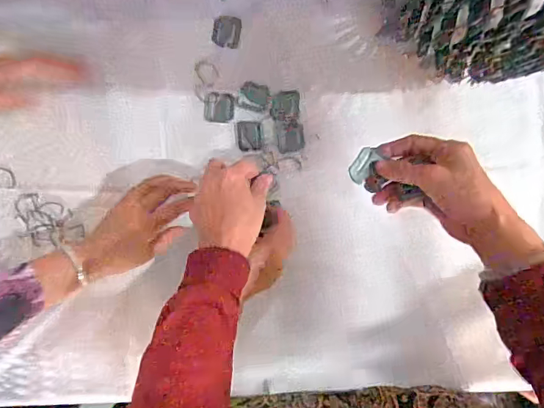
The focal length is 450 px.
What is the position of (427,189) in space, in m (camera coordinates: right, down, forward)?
(0.136, -0.014, 0.401)

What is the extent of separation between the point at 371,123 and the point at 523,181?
20.8cm

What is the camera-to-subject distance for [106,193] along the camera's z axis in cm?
59.8

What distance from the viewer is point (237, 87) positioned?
58.8 cm

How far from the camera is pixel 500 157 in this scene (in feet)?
1.954

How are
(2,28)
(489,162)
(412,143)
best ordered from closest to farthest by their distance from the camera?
(412,143) < (2,28) < (489,162)

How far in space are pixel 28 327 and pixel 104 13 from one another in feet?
1.418

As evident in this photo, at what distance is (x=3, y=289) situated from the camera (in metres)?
0.457

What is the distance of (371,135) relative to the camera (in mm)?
602

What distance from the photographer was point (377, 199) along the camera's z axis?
0.436 metres

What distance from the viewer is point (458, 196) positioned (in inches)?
15.03

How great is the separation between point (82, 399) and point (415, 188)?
53.8 cm

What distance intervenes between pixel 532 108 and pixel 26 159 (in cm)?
66.4

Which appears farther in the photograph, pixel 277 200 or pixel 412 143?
pixel 277 200

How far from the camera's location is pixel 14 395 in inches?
24.62

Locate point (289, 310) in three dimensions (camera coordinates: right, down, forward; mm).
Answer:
(23, 145, 631)

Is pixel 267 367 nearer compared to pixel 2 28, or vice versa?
pixel 2 28

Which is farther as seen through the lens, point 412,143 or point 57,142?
point 57,142

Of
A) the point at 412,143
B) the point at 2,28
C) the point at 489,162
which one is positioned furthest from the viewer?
the point at 489,162

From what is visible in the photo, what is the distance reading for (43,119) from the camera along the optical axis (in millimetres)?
575

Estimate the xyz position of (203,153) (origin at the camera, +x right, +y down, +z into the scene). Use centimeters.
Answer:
(-9.0, -6.8, 59.7)

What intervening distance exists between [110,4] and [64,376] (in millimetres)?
502

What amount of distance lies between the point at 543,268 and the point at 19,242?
60.1 cm
